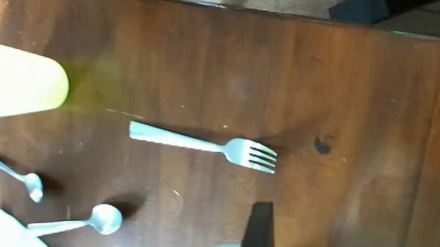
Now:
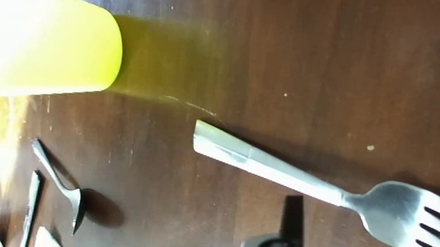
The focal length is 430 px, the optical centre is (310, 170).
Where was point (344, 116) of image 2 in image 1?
[212, 114]
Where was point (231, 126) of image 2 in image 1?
[153, 122]
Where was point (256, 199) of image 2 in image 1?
[172, 156]
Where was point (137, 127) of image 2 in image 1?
[85, 129]
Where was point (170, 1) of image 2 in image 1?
[104, 58]
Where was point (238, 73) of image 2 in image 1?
[154, 96]
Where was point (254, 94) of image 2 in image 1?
[165, 106]
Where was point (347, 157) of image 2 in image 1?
[216, 131]
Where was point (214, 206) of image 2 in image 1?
[146, 165]
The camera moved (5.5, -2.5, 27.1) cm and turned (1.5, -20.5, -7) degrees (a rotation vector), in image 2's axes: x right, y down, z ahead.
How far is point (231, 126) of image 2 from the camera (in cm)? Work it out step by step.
Match in image 1: (153, 122)
Lens distortion: small
Without the rotation = (153, 122) rotated by (-1.5, 20.5, 7) degrees = (319, 127)
Disparity in x = 319 - 231 = 88 px
Pixels from centre = 319 - 310 = 9 px
Depth = (focal length × move right - pixels from centre × move ahead) / disparity = (430 × 5.5 - 9 × 27.1) / 88 = (2365 - 243.9) / 88 = 2121.1 / 88 = 24.1 cm
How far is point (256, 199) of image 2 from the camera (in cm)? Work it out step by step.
Match in image 1: (172, 156)
Lens distortion: small
Without the rotation = (172, 156) rotated by (-1.5, 20.5, 7) degrees = (332, 161)
Disparity in x = 332 - 256 = 76 px
Pixels from centre = 332 - 310 = 22 px
Depth = (focal length × move right - pixels from centre × move ahead) / disparity = (430 × 5.5 - 22 × 27.1) / 76 = (2365 - 596.2) / 76 = 1768.8 / 76 = 23.3 cm
